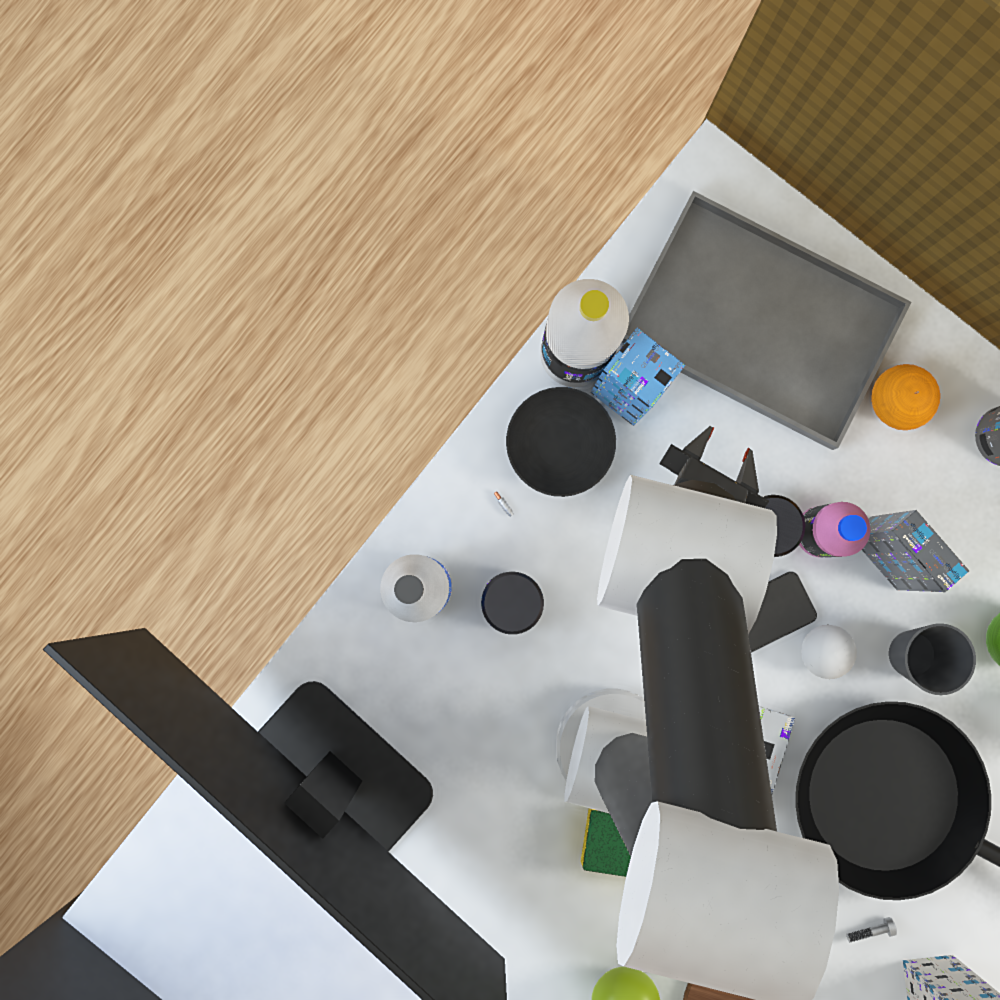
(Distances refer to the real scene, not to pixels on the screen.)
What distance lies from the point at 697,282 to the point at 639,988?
34.19 inches

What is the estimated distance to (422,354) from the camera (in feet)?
8.503

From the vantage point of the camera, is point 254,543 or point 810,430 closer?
point 810,430

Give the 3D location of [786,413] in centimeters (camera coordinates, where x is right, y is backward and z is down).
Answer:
(36.3, -171.0, -10.9)

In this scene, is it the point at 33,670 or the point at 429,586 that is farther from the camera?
the point at 33,670

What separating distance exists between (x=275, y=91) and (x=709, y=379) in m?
1.328

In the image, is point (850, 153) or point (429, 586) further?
point (850, 153)

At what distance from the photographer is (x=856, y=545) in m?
1.584

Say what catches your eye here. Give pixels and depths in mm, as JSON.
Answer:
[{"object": "tray", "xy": [767, 320], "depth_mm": 1716}, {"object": "can", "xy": [512, 603], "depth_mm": 1586}]

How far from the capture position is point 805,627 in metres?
1.699

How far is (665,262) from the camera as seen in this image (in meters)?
1.719

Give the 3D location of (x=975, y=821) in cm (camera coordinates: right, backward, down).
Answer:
(58.3, -165.7, 39.4)

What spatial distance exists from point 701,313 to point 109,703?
2.901 ft

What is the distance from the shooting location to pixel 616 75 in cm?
262.5

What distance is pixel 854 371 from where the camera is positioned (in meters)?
1.714

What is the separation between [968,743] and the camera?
1.650 meters

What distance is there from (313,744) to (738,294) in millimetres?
778

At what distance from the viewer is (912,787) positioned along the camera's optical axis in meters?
1.685
